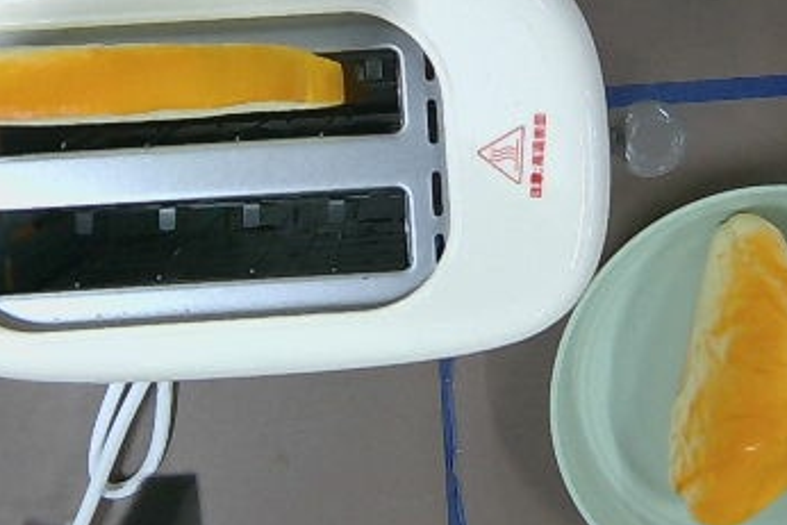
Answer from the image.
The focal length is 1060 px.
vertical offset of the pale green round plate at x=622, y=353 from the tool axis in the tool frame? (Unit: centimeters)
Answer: down 9.2 centimeters
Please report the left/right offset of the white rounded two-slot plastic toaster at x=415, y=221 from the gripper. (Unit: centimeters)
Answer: left 1.9 centimeters
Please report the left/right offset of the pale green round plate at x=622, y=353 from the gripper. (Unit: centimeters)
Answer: right 7.3 centimeters
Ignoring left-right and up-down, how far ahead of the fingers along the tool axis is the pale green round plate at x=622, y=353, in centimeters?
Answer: 32.2 centimeters
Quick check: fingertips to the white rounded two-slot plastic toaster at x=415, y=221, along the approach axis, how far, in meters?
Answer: 0.159 meters
